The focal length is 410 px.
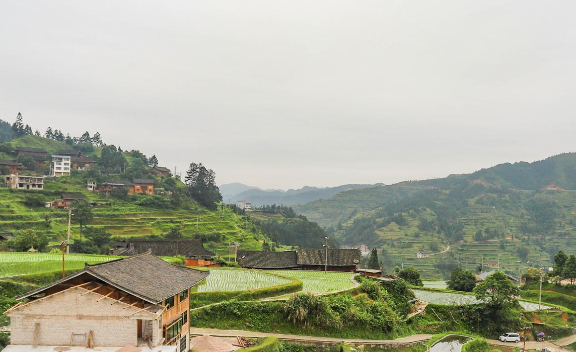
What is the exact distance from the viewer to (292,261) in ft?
165

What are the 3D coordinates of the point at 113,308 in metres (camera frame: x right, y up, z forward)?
(-6.54, -5.24, 16.90)

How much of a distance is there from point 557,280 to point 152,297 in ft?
178

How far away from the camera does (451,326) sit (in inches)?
1374

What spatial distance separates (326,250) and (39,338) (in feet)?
114

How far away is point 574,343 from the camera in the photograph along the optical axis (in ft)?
107

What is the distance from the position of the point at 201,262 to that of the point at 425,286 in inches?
1294

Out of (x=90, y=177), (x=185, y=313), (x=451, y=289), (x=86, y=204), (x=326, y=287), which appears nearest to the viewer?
(x=185, y=313)

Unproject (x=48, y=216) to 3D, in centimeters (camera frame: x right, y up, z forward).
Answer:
(-3329, -644, 6579)

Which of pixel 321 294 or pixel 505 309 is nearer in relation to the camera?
pixel 321 294

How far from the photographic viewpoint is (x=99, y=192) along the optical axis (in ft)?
271

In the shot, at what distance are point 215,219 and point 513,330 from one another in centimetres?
5459

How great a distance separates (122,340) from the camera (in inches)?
659

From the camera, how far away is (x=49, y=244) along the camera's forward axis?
51208 millimetres

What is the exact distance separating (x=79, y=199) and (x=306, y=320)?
59039 mm

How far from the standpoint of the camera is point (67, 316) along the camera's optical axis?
17.1 metres

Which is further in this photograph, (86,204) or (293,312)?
(86,204)

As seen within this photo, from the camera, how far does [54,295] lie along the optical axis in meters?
17.2

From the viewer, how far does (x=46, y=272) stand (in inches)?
1118

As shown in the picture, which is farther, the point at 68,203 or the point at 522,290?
the point at 68,203

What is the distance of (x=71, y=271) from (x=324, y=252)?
2836 cm

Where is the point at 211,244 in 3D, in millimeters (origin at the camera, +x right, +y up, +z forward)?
(-10462, -10441, 62293)

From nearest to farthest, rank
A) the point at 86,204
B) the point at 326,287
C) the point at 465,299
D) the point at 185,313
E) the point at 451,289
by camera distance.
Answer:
the point at 185,313 → the point at 326,287 → the point at 465,299 → the point at 451,289 → the point at 86,204
